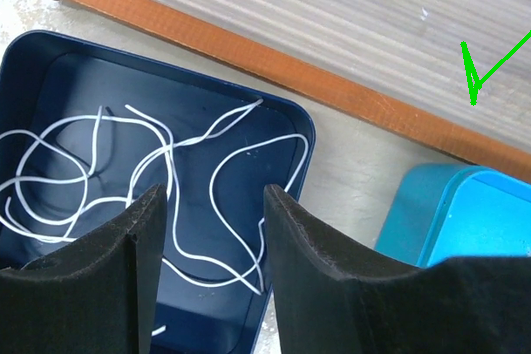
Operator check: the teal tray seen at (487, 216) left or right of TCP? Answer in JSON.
{"result": "right"}
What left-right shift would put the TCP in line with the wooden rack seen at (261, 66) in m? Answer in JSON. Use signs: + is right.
{"right_m": 0.029}
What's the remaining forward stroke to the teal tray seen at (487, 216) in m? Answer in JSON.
{"result_m": 0.052}
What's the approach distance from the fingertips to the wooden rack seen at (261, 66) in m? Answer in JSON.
{"result_m": 0.116}
